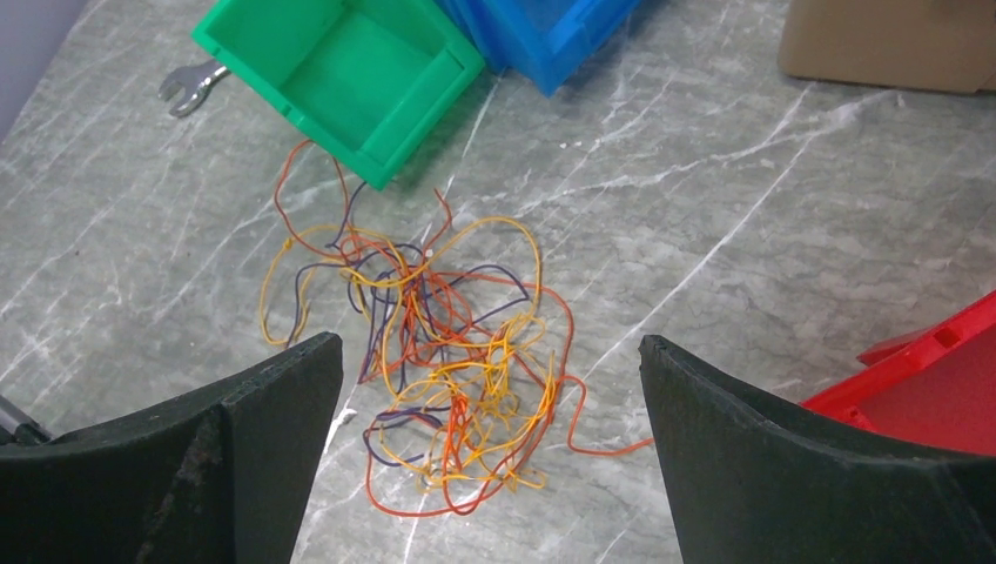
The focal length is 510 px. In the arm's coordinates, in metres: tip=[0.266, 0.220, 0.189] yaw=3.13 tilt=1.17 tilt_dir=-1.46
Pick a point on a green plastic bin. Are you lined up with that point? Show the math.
Green plastic bin: pixel (361, 65)
Where the gripper would land, going straight down: (580, 387)
Gap right in the image ≈ -0.172 m
Gap up in the image ≈ 0.264 m
Image right, in the arm's axes = (cos(yaw), sin(yaw)) = (cos(3.13), sin(3.13)) = (-1.000, 0.012)
Image up, in the arm's axes = (-sin(yaw), cos(yaw)) = (-0.012, -1.000)
Move = gap right * image right + gap up * image up = -0.172 * (-1.000, 0.012) + 0.264 * (-0.012, -1.000) = (0.169, -0.266) m
New position = tip + move = (0.266, 0.220) + (0.169, -0.266) = (0.435, -0.046) m
Length of the move = sqrt(0.169^2 + (-0.266)^2) = 0.315 m
Lined up (within 0.02 m)? 0.315 >= 0.02, so no
